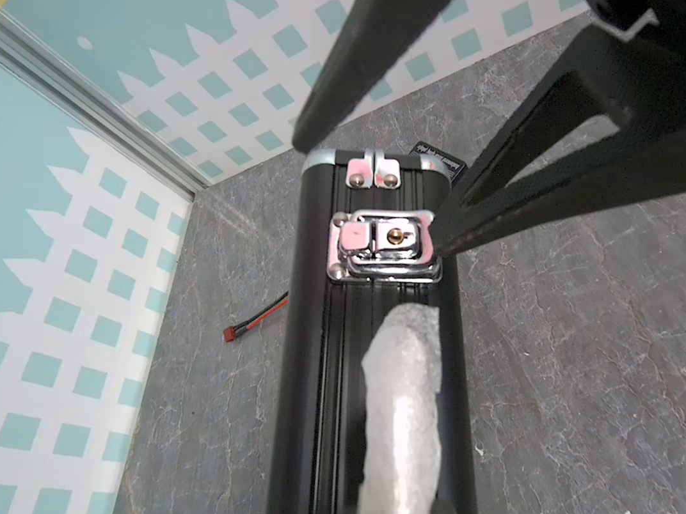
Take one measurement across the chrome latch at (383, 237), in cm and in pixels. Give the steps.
Real size ≈ 2.5 cm
Endpoints: (383, 280), (384, 210)
Apparent size = √((384 − 383)² + (280 − 210)²) = 70 px
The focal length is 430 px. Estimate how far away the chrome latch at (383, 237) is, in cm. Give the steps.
Distance = focal length × real size / apparent size = 430 × 2.5 / 70 = 15.4 cm
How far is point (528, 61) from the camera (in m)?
0.44
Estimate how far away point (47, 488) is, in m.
0.44
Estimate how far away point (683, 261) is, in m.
0.29
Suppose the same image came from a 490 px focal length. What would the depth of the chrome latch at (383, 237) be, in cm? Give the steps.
Distance = focal length × real size / apparent size = 490 × 2.5 / 70 = 17.5 cm
